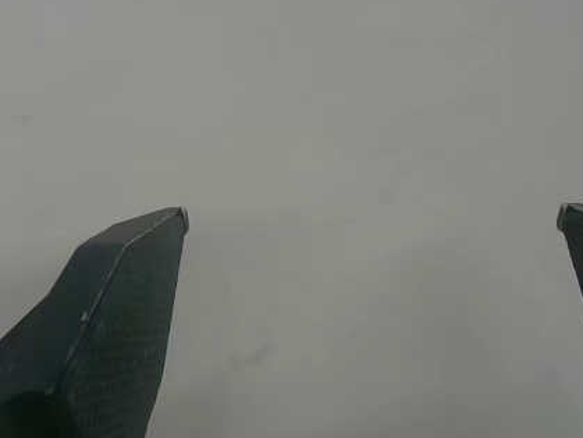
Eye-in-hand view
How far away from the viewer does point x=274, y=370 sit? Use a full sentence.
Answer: From the lens, point x=274, y=370 is about 11.8 cm away.
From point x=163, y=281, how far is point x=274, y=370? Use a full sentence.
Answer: The distance separating point x=163, y=281 and point x=274, y=370 is roughly 4.0 cm.
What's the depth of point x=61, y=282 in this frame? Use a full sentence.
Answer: In camera coordinates, point x=61, y=282 has a depth of 6.9 cm.
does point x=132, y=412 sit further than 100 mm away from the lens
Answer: Nope.
